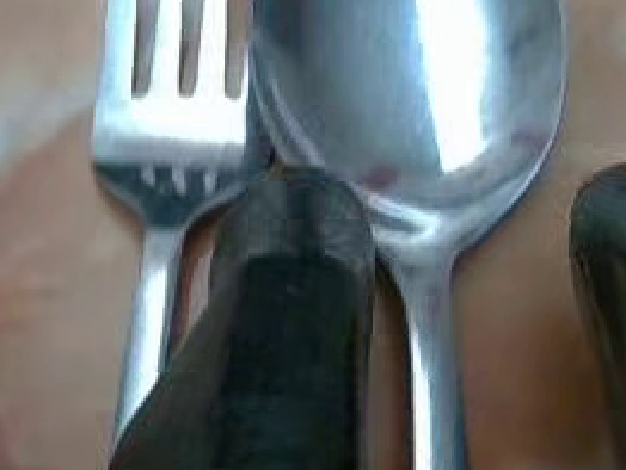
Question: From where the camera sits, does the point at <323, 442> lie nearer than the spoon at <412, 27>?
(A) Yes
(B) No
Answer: (A) Yes

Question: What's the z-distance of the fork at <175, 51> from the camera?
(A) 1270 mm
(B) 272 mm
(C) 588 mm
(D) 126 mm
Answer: (D) 126 mm

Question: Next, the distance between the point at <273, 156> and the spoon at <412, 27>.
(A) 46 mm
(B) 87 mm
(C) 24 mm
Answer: (C) 24 mm

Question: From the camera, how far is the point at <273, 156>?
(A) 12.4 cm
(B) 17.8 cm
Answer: (A) 12.4 cm

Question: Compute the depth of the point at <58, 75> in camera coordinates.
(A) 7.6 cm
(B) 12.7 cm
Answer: (B) 12.7 cm

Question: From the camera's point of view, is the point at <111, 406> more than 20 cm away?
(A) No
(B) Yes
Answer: (A) No

